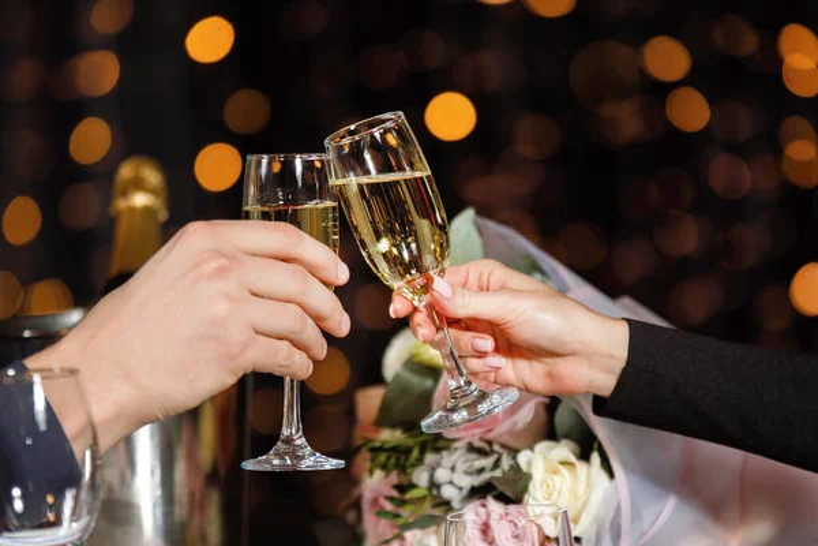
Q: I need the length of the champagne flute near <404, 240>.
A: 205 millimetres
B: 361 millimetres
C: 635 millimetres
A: A: 205 millimetres
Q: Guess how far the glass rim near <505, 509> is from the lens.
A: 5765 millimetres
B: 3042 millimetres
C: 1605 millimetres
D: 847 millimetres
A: D: 847 millimetres
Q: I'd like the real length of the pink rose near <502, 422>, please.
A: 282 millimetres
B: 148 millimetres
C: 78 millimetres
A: C: 78 millimetres
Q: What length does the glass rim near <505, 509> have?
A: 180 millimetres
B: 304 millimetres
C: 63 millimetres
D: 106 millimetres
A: C: 63 millimetres
